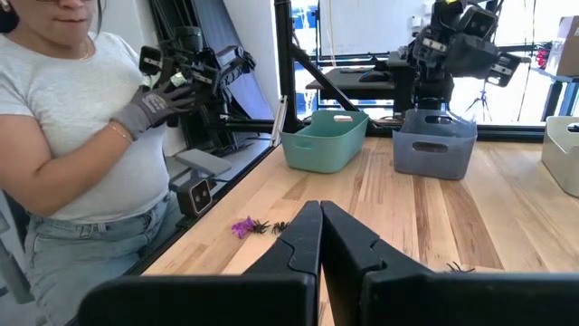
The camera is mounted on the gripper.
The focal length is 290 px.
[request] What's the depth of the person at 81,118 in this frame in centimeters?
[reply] 51.0
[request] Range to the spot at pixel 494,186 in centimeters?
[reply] 49.3
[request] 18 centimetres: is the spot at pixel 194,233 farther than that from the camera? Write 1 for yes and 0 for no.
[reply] 1
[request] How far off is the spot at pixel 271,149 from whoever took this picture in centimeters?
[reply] 71.6
